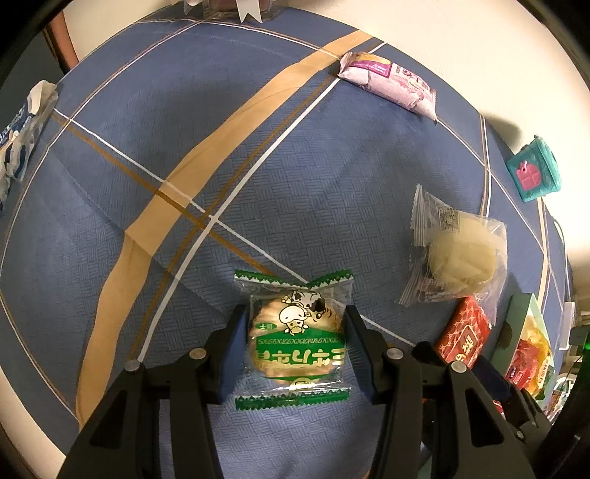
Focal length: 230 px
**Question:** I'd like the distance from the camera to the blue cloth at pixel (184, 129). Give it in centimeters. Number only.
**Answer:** 13.7

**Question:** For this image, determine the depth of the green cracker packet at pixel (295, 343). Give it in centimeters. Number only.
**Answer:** 10.4

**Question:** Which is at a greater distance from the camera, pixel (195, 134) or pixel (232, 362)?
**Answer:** pixel (195, 134)

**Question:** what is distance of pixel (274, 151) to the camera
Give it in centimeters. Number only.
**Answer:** 14.5

